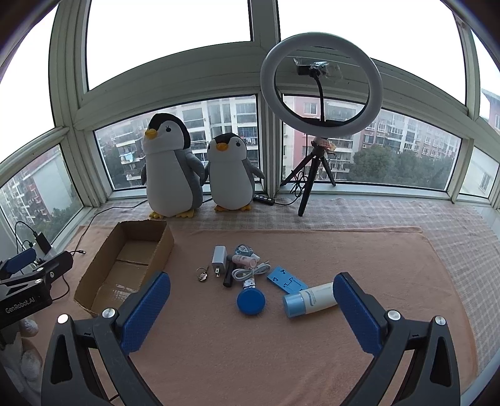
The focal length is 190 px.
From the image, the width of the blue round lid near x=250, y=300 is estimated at 2 inches.
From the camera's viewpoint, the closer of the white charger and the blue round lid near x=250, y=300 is the blue round lid.
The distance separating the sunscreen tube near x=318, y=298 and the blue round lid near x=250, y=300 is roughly 5 inches.
